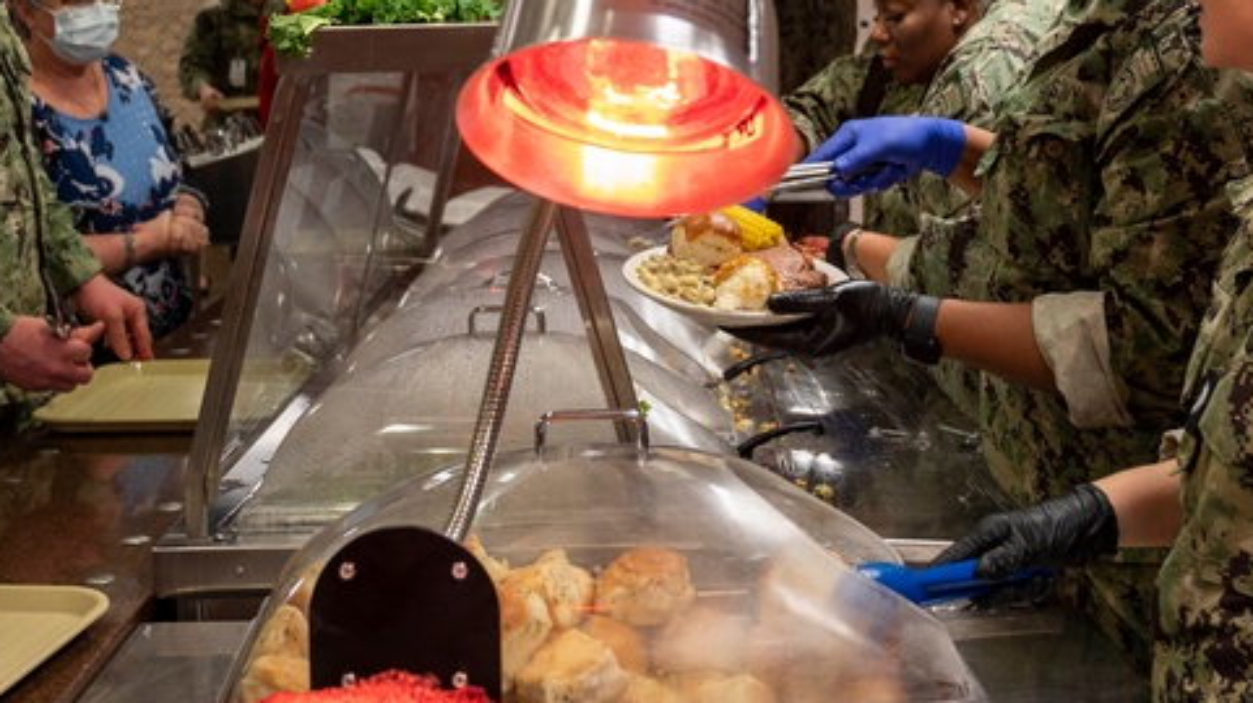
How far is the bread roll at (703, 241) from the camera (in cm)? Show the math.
Edges: (668, 247), (747, 247)
Actual size ≈ 13.2 cm
Size in the image = 747 - 668 = 79 px
Focal length ≈ 2010 px
Depth = focal length * actual size / size in the image = 2010 * 13.2 / 79 = 335.8 cm
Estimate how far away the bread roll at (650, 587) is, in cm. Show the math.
Edges: (594, 592), (694, 592)
Actual size ≈ 7.9 cm
Size in the image = 694 - 594 = 100 px
Depth = focal length * actual size / size in the image = 2010 * 7.9 / 100 = 158.8 cm
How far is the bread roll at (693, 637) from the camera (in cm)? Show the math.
Edges: (649, 645), (749, 645)
Actual size ≈ 7.8 cm
Size in the image = 749 - 649 = 100 px
Depth = focal length * actual size / size in the image = 2010 * 7.8 / 100 = 156.8 cm
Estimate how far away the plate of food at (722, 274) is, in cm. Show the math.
Edges: (623, 274), (843, 274)
Actual size ≈ 35.8 cm
Size in the image = 843 - 623 = 220 px
Depth = focal length * actual size / size in the image = 2010 * 35.8 / 220 = 327.1 cm
